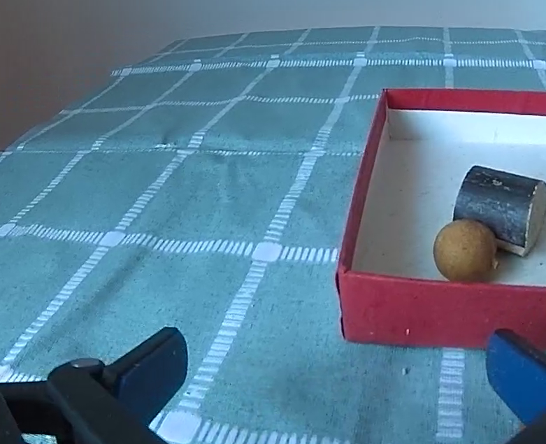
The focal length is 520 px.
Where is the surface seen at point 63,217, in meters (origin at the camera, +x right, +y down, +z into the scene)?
(-0.130, -0.002, 0.306)

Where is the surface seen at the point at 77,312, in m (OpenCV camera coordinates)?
(-0.091, 0.041, 0.226)

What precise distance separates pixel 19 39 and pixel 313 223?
818 millimetres

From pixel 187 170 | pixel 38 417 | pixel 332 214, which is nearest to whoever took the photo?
pixel 38 417

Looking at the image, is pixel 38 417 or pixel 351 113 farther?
pixel 351 113

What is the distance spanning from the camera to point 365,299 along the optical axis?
173 mm

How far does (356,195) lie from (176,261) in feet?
0.314

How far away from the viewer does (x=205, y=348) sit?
20.2 centimetres

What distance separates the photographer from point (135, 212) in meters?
0.299

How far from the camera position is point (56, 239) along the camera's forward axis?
285 millimetres

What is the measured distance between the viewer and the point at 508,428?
147 mm

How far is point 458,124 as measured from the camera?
312mm

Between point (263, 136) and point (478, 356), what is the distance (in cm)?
23.1

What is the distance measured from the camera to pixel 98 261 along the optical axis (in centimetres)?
26.2

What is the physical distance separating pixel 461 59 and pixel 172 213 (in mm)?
338

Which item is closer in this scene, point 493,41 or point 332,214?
point 332,214

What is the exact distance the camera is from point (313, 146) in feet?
1.127

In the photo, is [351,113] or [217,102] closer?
[351,113]

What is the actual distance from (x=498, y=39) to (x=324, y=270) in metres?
0.452

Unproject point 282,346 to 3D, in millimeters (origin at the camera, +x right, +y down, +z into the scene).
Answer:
(3, 48, 198)

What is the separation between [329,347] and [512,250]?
8.9 centimetres

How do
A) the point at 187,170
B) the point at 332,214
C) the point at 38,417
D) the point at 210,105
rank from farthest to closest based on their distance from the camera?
the point at 210,105, the point at 187,170, the point at 332,214, the point at 38,417

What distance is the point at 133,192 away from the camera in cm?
31.9
